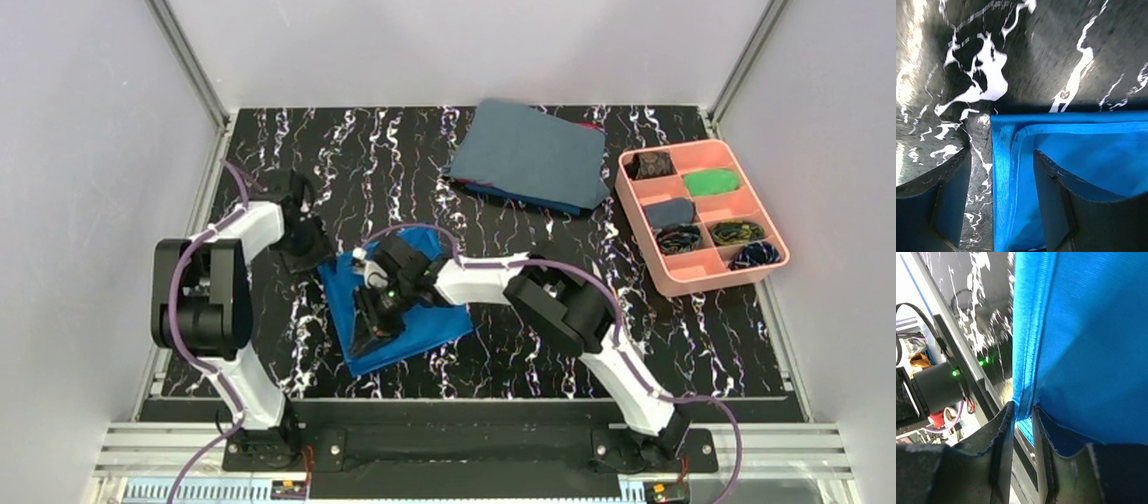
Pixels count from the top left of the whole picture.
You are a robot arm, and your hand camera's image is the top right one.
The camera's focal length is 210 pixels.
The camera sees the doubled hem near 1002,157 at a depth of 0.15 m.
